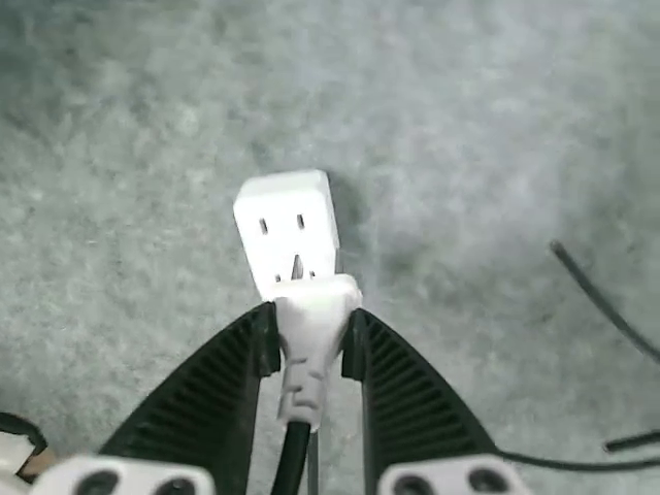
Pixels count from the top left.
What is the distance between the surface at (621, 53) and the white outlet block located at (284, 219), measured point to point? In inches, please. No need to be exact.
4 inches

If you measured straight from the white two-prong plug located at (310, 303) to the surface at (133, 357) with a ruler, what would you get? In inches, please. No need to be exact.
5 inches

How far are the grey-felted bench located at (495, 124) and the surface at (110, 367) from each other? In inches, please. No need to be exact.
7 inches

